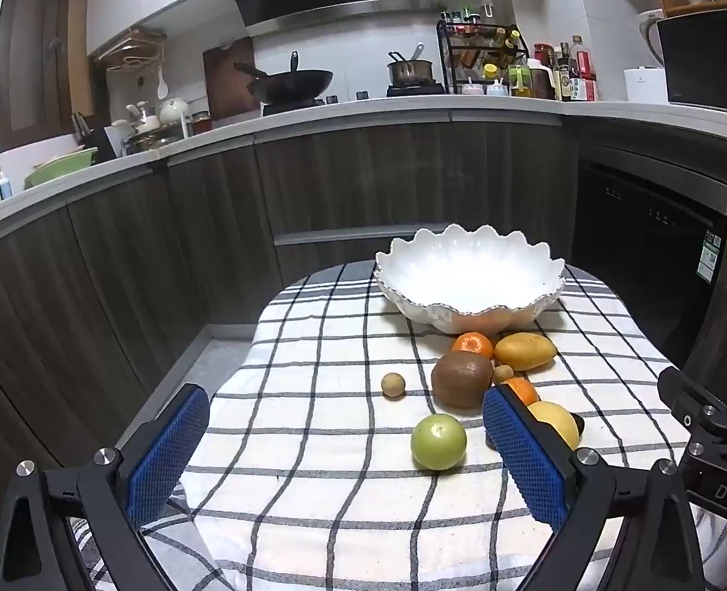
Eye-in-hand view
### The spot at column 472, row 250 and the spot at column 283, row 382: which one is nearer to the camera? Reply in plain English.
That would be the spot at column 283, row 382.

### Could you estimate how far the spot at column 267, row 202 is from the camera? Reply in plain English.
The camera is 99.6 centimeters from the spot at column 267, row 202.

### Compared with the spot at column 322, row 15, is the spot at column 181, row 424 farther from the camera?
Nope.

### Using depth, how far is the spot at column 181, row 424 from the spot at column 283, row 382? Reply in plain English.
Roughly 30.6 centimeters in a straight line.

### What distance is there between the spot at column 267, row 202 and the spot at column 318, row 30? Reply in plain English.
It's about 91.5 centimeters.

